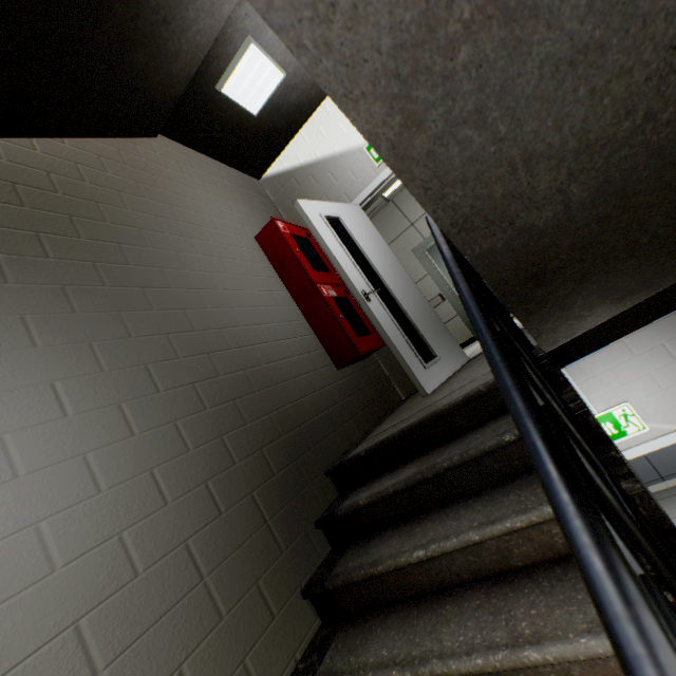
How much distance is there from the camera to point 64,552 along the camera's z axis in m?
1.13

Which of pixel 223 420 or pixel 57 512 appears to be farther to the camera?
pixel 223 420

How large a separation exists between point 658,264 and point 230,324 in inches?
88.5

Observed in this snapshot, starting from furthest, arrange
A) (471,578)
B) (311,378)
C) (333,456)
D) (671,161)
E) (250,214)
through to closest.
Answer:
(250,214) → (311,378) → (333,456) → (471,578) → (671,161)

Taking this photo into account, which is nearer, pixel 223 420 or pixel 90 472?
pixel 90 472

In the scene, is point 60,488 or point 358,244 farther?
point 358,244

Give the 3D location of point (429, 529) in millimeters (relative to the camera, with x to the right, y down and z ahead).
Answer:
(394, 827, 1458)

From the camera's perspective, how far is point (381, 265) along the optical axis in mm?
3375

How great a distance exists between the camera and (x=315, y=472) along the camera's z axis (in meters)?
2.18

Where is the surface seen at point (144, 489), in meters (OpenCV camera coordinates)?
(-0.81, 0.63, 1.41)

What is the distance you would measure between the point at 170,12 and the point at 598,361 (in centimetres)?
414

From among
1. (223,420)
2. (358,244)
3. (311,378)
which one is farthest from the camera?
(358,244)

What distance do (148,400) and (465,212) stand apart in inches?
62.8

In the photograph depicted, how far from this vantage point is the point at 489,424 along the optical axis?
1696mm

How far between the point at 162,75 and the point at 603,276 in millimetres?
3138

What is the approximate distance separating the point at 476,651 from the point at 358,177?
3.94m

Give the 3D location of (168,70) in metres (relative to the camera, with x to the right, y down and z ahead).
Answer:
(-1.27, -2.01, 2.53)

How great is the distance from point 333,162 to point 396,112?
374 cm

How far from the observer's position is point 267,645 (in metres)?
1.41

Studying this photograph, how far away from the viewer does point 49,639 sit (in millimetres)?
1000

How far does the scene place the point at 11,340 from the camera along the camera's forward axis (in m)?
1.36

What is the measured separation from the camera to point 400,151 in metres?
0.66

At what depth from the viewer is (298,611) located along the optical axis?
1.59 metres
